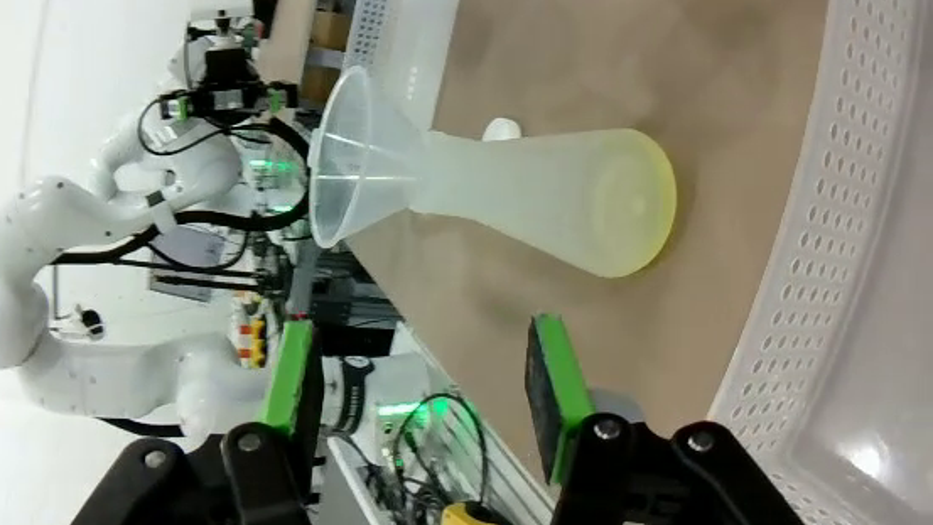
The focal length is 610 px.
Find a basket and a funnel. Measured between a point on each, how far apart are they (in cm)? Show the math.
Basket: pixel (822, 395), depth ~ 25.0 cm
Funnel: pixel (589, 198), depth ~ 35.0 cm
Offset across the image ~ 14.7 cm
Depth offset = 35.0 - 25.0 = 10.0 cm
Distance = sqrt(offset across the image**2 + depth offset**2) = sqrt(14.7**2 + 10.0**2) = 17.8 cm
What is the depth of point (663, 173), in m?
0.367
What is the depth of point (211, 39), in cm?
68.7
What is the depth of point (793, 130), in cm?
29.4
